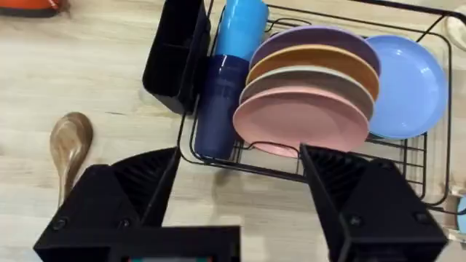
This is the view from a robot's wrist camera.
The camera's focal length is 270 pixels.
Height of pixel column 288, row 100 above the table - 13.0cm
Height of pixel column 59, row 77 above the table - 0.0cm
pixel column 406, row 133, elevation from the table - 3.9cm
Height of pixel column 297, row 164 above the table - 0.0cm
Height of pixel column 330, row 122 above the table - 10.0cm
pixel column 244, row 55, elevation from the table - 8.2cm
